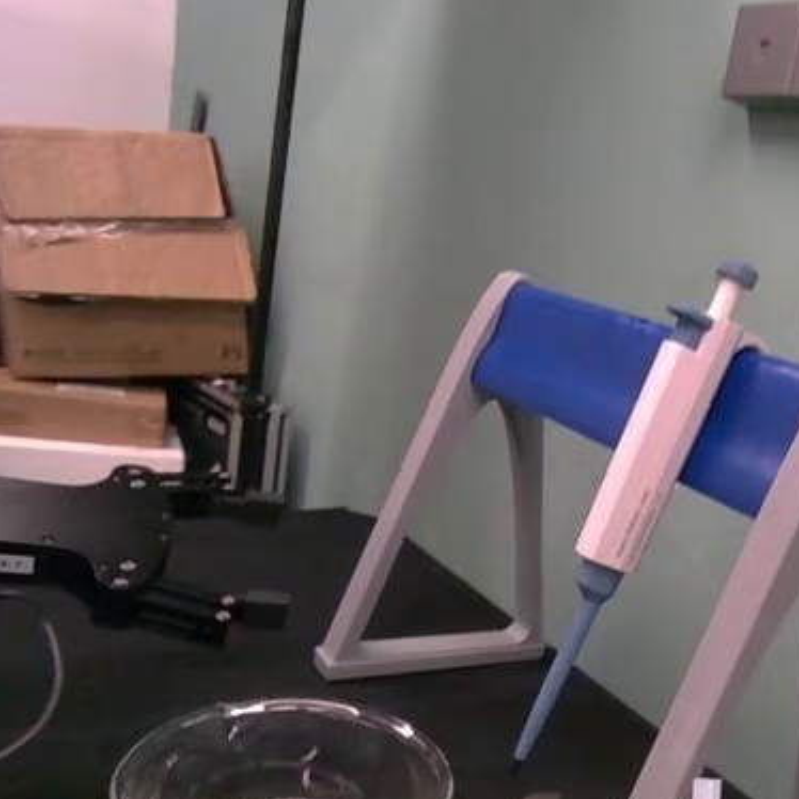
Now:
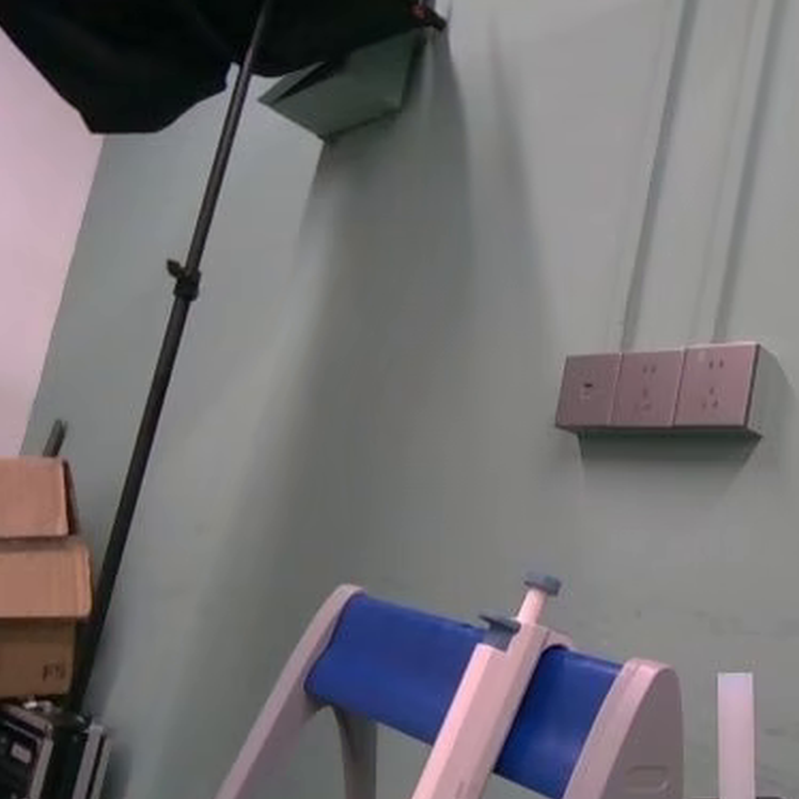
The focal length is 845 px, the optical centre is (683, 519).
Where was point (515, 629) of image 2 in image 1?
[708, 326]
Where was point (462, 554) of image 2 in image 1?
[615, 246]
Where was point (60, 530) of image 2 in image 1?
[218, 212]
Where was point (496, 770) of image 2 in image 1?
[681, 478]
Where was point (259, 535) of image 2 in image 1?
[405, 220]
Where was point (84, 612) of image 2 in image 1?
[250, 296]
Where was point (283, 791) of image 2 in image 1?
[445, 476]
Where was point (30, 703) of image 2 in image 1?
[217, 381]
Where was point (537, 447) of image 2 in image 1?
[699, 122]
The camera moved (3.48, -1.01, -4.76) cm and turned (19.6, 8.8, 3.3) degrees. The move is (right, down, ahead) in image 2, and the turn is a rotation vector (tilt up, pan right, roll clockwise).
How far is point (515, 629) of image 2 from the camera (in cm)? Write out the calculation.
Match in image 1: (708, 326)
Lens distortion: small
Without the rotation = (708, 326) rotated by (-19.6, -8.8, -3.3) degrees = (574, 622)
Shift in x = 574 - 515 = 59 px
Pixels from centre = 574 - 683 = -109 px
Depth = (focal length * move right - pixels from centre * move ahead) / shift = (845 * 3.48 - (-109) * (-4.76)) / 59 = (2940.6 - 518.84) / 59 = 2421.76 / 59 = 41.0 cm
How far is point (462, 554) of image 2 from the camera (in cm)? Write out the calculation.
Match in image 1: (615, 246)
Lens distortion: small
Without the rotation = (615, 246) rotated by (-19.6, -8.8, -3.3) degrees = (480, 549)
Shift in x = 480 - 462 = 18 px
Pixels from centre = 480 - 683 = -203 px
Depth = (focal length * move right - pixels from centre * move ahead) / shift = (845 * 3.48 - (-203) * (-4.76)) / 18 = (2940.6 - 966.28) / 18 = 1974.32 / 18 = 109.7 cm
